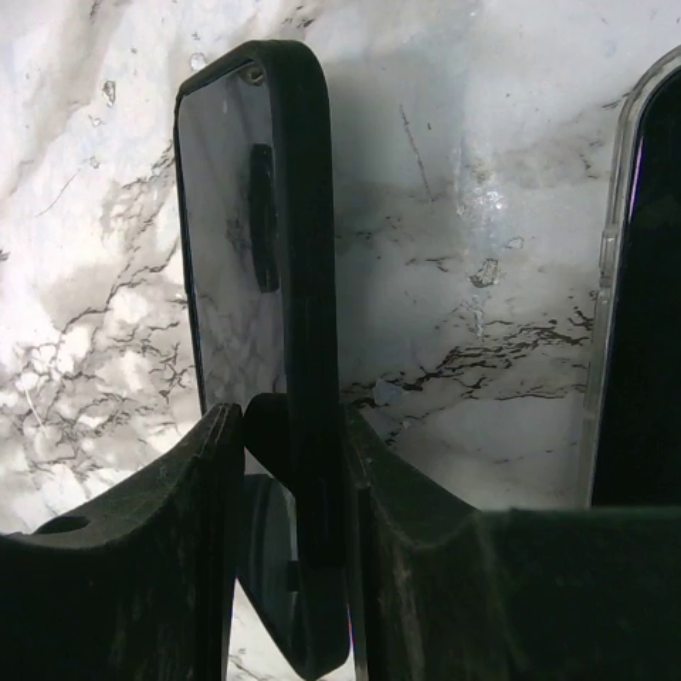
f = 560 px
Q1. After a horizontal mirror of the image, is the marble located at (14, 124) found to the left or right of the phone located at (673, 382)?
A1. Right

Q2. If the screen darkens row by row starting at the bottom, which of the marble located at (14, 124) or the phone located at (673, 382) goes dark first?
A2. The phone

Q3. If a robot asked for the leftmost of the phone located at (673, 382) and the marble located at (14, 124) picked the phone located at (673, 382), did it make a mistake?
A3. Yes

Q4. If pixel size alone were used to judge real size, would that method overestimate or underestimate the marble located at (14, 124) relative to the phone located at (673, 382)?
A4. Underestimate

